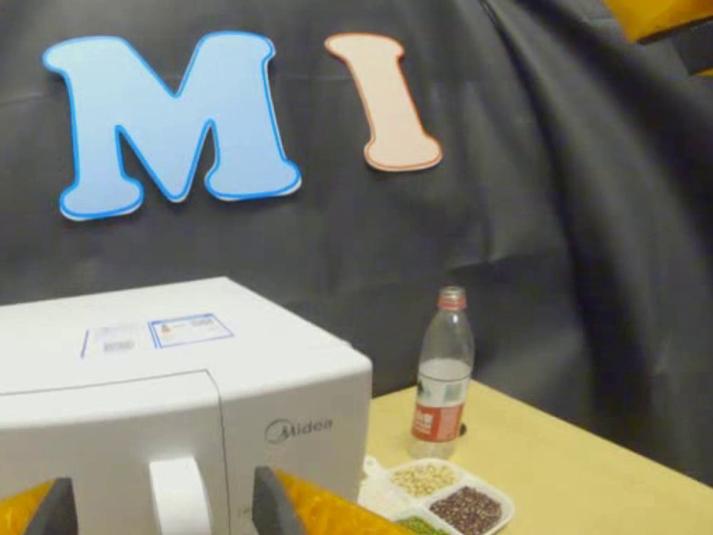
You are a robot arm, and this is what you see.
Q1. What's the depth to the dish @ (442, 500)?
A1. 41.3 cm

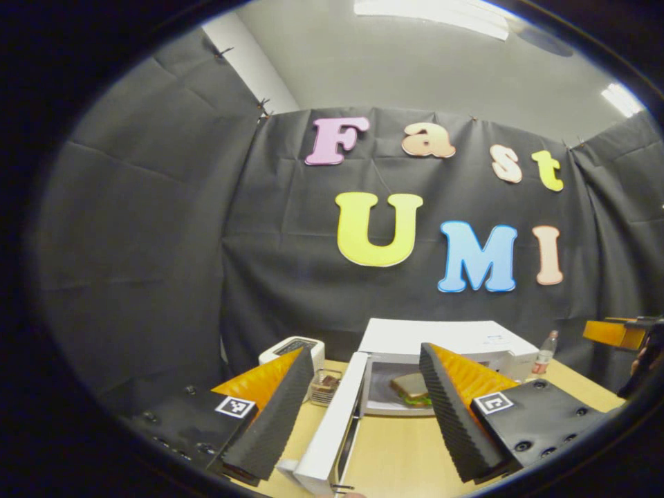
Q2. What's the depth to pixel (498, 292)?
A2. 68.7 cm

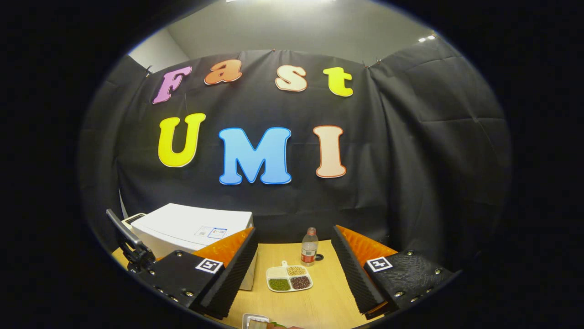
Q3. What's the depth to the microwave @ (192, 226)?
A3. 34.9 cm

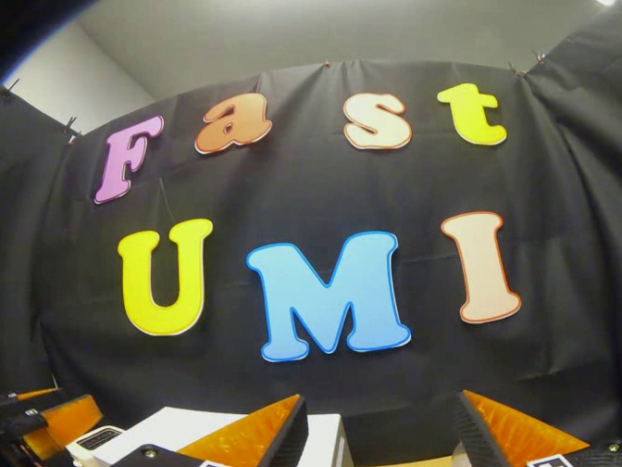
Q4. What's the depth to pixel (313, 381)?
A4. 59.9 cm

